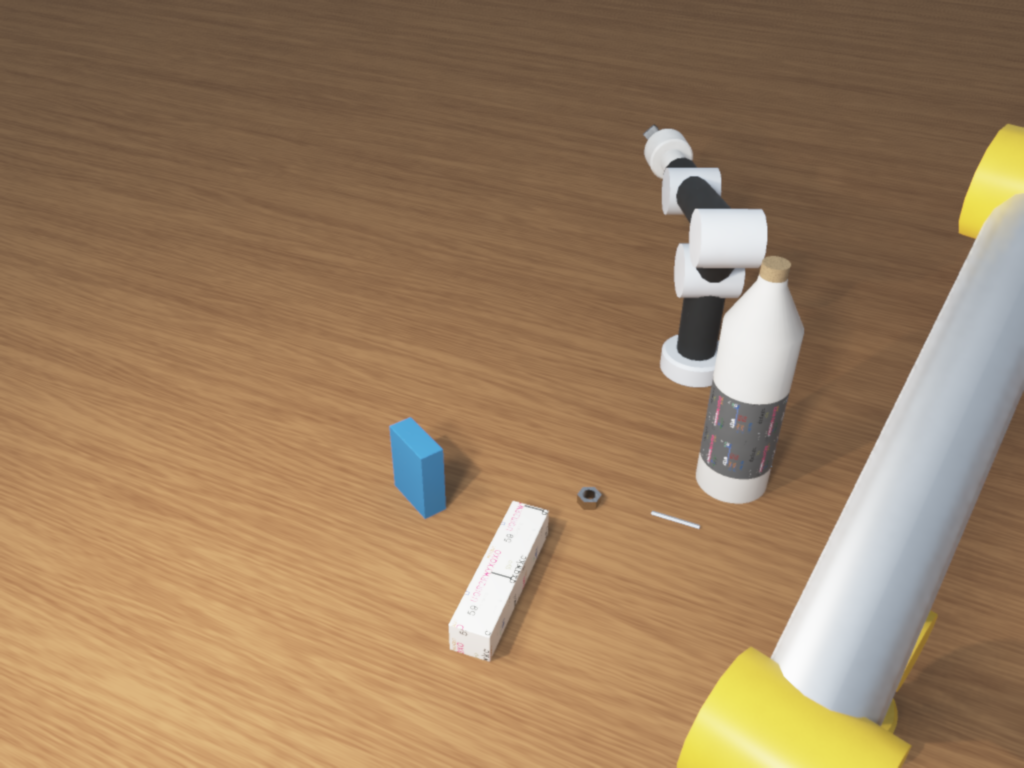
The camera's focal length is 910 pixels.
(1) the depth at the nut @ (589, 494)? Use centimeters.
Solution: about 112.0 centimeters
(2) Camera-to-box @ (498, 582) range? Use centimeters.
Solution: about 96.2 centimeters
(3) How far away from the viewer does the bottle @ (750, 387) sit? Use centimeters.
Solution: about 101.4 centimeters
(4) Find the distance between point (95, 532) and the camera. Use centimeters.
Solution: about 106.9 centimeters
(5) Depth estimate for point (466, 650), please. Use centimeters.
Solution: about 93.3 centimeters
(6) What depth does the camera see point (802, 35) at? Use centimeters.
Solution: about 268.4 centimeters
